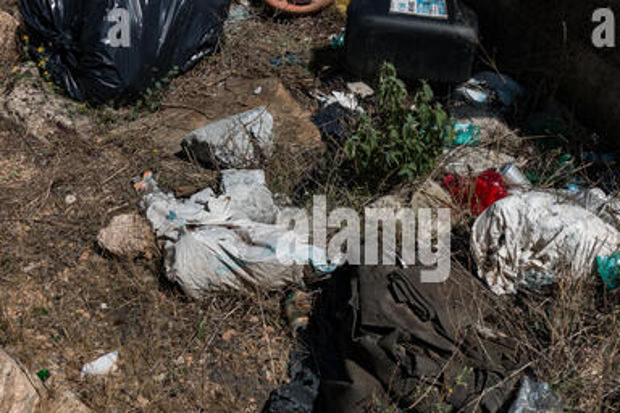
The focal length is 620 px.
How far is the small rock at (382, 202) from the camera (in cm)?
307.2
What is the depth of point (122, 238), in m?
2.86
